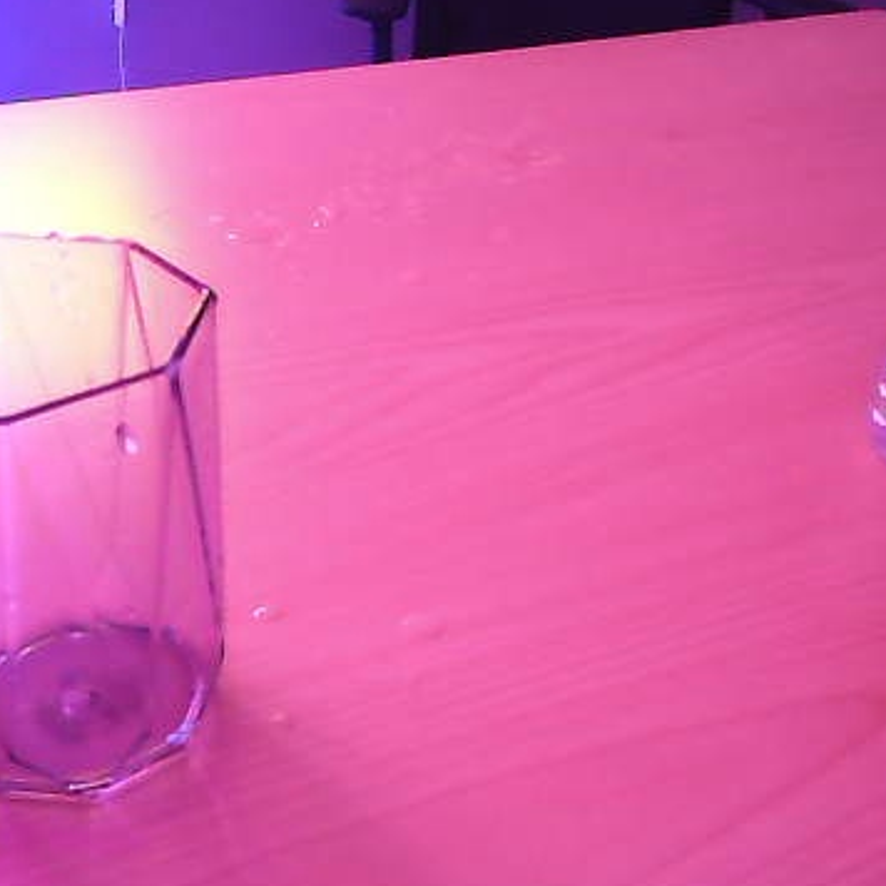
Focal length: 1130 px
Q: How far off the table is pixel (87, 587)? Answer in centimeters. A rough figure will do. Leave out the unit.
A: 6
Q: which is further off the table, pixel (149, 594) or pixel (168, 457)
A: pixel (168, 457)
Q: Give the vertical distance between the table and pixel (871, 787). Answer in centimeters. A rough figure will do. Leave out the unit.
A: 0
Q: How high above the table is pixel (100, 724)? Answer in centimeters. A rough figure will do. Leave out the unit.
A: 2
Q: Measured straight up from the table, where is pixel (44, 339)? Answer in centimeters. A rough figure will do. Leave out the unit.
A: 8
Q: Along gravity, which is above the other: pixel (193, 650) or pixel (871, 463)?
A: pixel (193, 650)
